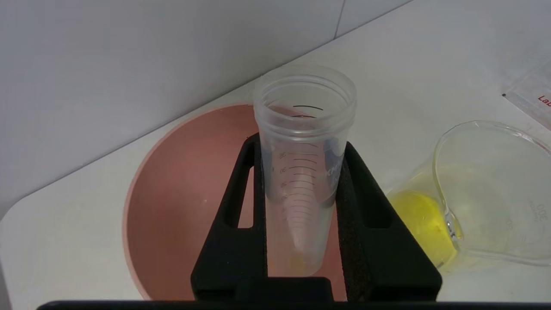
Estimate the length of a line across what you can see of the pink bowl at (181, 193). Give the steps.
Actual size ≈ 12.4 cm
Edges: (142, 294), (212, 110)
Apparent size = √((212 - 142)² + (294 - 110)²) = 197 px
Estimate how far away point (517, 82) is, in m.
0.332
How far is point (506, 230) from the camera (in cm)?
25.2
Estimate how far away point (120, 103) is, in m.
0.235
